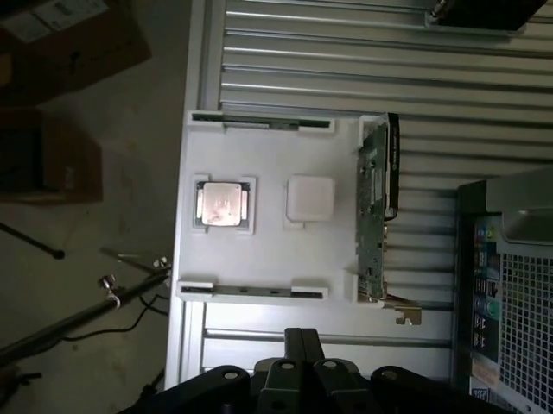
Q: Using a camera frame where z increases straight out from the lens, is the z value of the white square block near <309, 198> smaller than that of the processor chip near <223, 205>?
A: yes
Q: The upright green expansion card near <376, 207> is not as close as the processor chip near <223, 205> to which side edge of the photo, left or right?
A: left
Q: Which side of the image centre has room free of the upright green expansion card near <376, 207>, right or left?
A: left
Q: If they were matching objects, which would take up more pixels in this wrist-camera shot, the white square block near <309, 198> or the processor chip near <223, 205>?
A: the white square block
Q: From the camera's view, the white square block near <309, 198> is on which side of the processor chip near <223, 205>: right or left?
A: right
